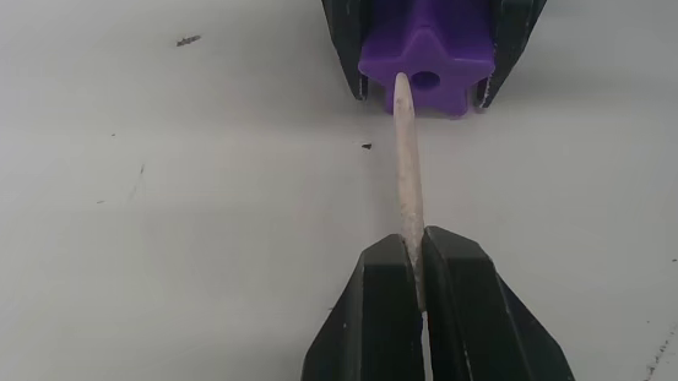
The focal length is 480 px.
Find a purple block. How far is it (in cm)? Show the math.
Pixel: (424, 33)
Edge pixels: (373, 22), (494, 46)
Apparent span = √((494 - 373)² + (46 - 22)²) = 123 px
True span ≈ 2.9 cm
Distance = focal length × true span / apparent span = 480 × 2.9 / 123 = 11.3 cm
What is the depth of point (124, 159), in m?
0.128
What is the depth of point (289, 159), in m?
0.125
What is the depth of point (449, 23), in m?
0.113
